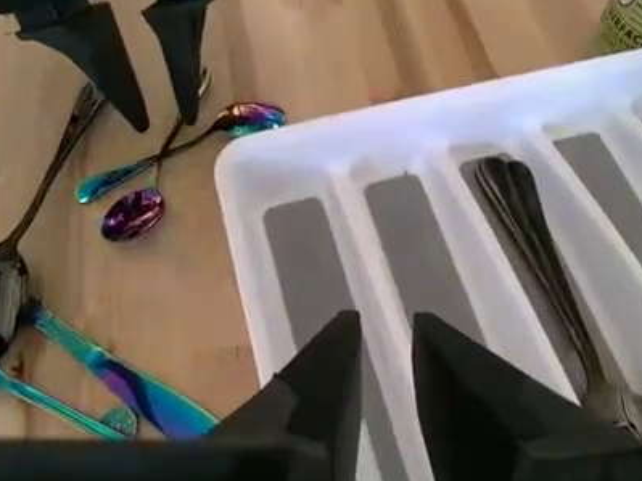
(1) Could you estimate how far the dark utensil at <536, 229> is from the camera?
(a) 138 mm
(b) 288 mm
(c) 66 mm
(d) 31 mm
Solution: (b) 288 mm
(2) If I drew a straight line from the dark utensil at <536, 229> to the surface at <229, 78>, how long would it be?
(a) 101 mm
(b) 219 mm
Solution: (b) 219 mm
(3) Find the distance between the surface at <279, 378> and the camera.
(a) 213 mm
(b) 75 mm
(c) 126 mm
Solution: (b) 75 mm
